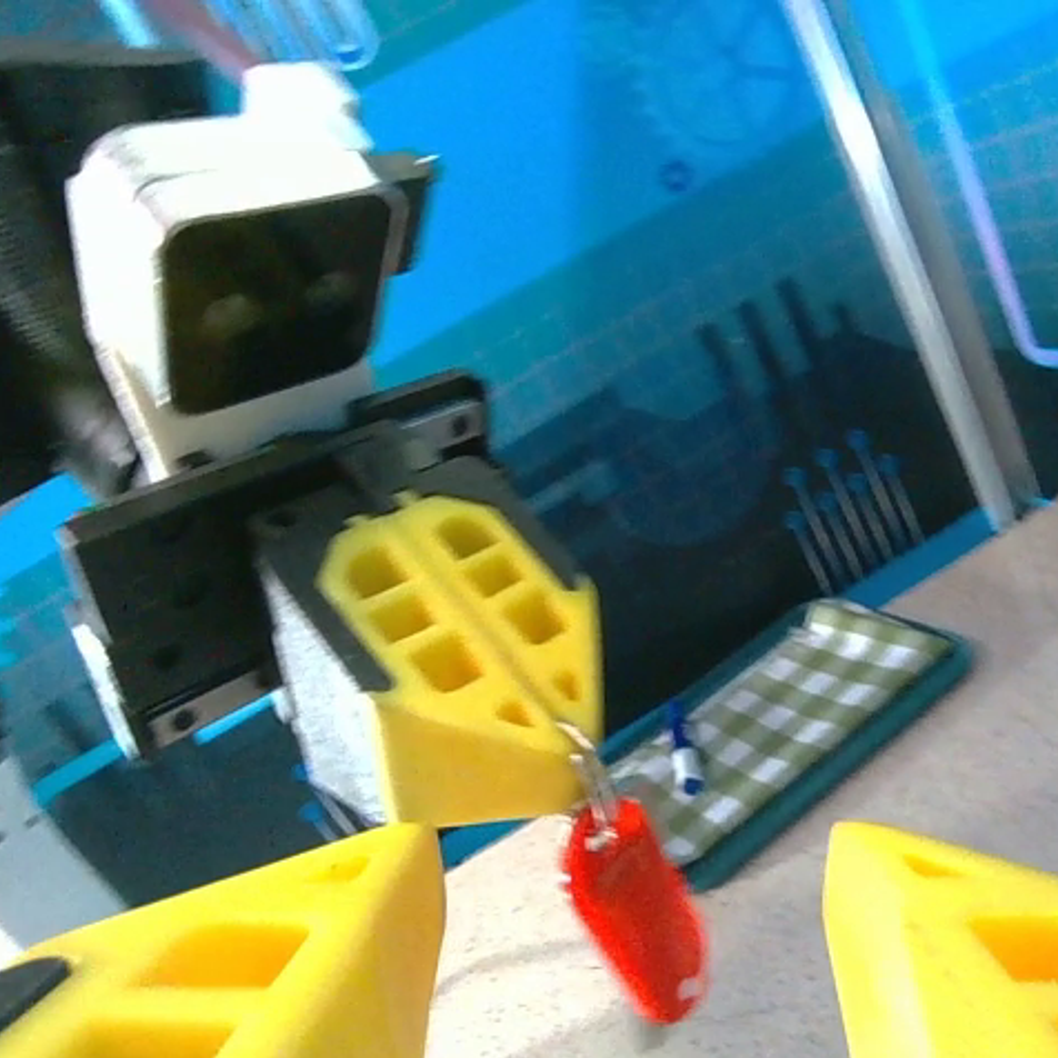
Pushing the marker near (683, 754) to the red tag near (632, 901) moves it, in depth from the camera, closer
Moving the red tag near (632, 901) over to the green-and-white checked cloth near (841, 665) requires a horizontal shift in the frame to the right.
toward the red tag near (632, 901), the camera-relative depth direction for the green-and-white checked cloth near (841, 665): closer
